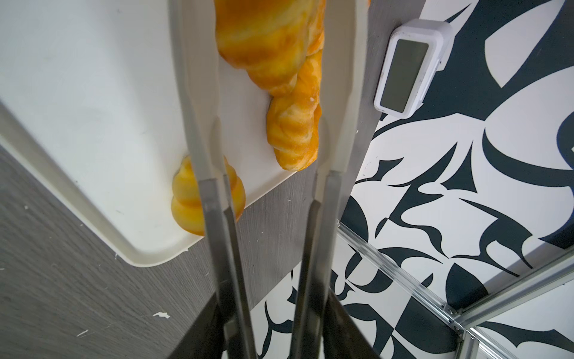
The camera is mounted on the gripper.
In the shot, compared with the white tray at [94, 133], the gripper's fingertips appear lower.
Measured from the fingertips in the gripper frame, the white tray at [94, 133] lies 11.3 cm to the left, 5.5 cm up and 6.8 cm forward.
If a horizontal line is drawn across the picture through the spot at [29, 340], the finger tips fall above it.
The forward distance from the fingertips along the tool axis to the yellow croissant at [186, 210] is 8.3 cm.
